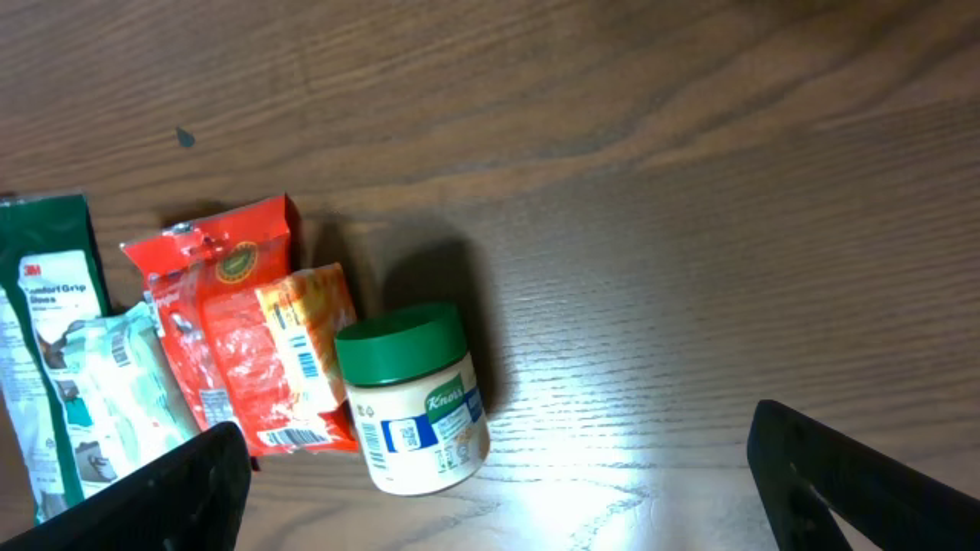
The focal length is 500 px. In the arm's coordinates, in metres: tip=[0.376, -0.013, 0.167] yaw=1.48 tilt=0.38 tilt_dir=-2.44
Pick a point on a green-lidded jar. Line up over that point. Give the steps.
Green-lidded jar: at (403, 354)
Where the gripper would land: (578, 286)
Gap right in the picture ≈ -0.073 m
Gap up in the picture ≈ -0.026 m
Picture right, in the arm's axes = (cos(yaw), sin(yaw)) = (cos(1.48), sin(1.48)) = (0.091, 0.996)
Picture up, in the arm's axes = (-sin(yaw), cos(yaw)) = (-0.996, 0.091)
Move = gap right × picture right + gap up × picture up = -0.073 × (0.091, 0.996) + (-0.026) × (-0.996, 0.091) = (0.019, -0.075) m
Target = tip + move = (0.376, -0.013) + (0.019, -0.075) = (0.395, -0.088) m
Distance to move = √(0.019² + (-0.075)²) = 0.077 m
Already lined up (within 0.02 m)? 0.077 ≥ 0.02, so no
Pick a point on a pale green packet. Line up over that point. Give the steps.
Pale green packet: at (117, 387)
Where the gripper would land: (578, 286)
Gap right in the picture ≈ -0.310 m
Gap up in the picture ≈ -0.087 m
Picture right, in the arm's axes = (cos(yaw), sin(yaw)) = (cos(1.48), sin(1.48)) = (0.091, 0.996)
Picture up, in the arm's axes = (-sin(yaw), cos(yaw)) = (-0.996, 0.091)
Move = gap right × picture right + gap up × picture up = -0.310 × (0.091, 0.996) + (-0.087) × (-0.996, 0.091) = (0.058, -0.317) m
Target = tip + move = (0.376, -0.013) + (0.058, -0.317) = (0.434, -0.330) m
Distance to move = √(0.058² + (-0.317)²) = 0.322 m
Already lined up (within 0.02 m)? 0.322 ≥ 0.02, so no
